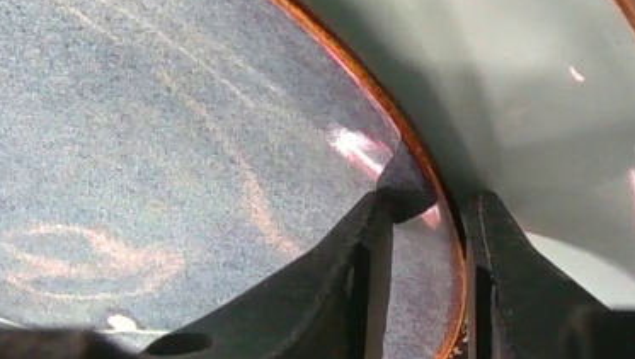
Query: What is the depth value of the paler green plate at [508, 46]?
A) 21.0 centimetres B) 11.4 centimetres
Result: B
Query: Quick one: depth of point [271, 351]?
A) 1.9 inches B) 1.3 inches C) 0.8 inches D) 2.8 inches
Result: D
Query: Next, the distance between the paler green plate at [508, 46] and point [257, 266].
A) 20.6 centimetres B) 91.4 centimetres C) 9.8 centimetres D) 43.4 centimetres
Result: C
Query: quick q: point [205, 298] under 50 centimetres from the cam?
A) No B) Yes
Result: B
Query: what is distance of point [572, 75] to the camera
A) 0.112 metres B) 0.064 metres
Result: A
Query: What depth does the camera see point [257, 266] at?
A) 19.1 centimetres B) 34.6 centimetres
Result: A
